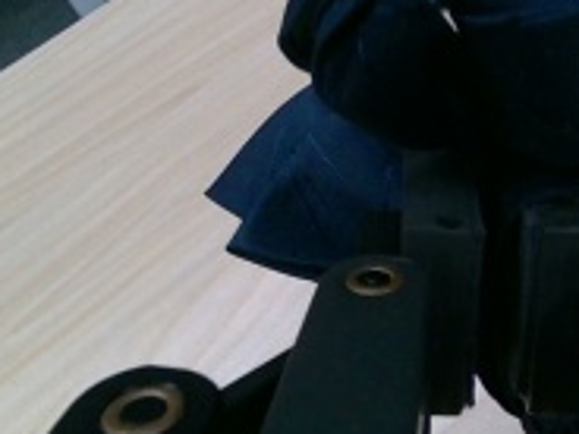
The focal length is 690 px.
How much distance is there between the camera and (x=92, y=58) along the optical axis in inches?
17.22

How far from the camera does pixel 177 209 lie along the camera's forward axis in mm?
356

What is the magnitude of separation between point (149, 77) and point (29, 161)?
3.09 inches

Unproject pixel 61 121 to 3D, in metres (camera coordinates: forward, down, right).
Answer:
(0.416, -0.055, -0.125)

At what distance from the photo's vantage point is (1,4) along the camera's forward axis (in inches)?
63.74

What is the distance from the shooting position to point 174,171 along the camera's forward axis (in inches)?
14.54

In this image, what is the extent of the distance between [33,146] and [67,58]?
65mm

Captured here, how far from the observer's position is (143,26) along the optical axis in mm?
438

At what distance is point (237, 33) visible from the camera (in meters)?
0.408

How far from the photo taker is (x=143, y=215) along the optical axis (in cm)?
36.2

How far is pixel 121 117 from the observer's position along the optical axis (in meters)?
0.403

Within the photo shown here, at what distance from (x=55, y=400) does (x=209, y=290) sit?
78mm

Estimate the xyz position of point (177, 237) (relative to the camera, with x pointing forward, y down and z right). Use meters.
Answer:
(0.347, 0.009, -0.051)

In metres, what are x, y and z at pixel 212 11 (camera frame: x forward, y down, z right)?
(0.425, -0.125, -0.045)

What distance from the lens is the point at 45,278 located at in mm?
361
